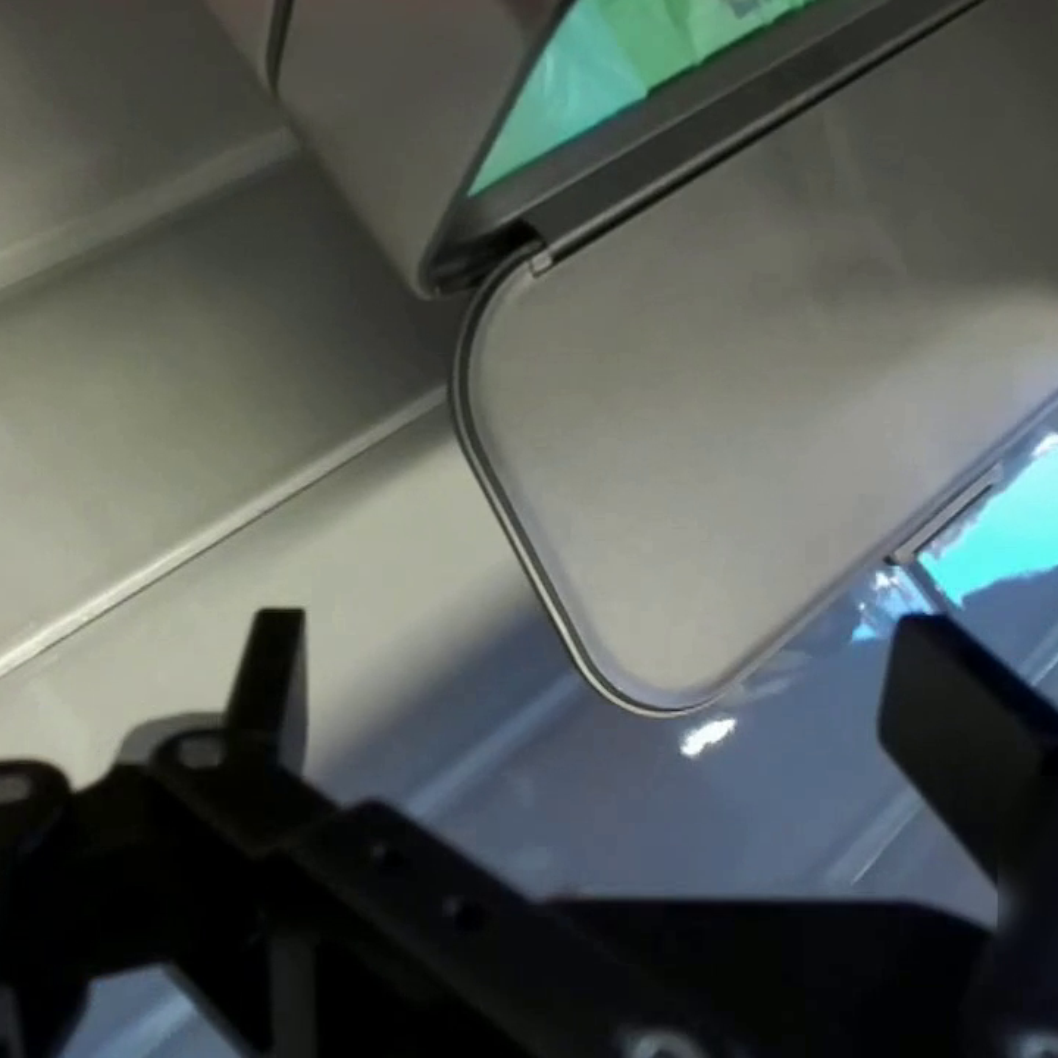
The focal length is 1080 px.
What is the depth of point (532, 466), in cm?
23.0
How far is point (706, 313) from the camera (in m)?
0.247
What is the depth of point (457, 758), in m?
0.327
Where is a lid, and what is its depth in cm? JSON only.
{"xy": [751, 376], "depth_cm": 25.4}
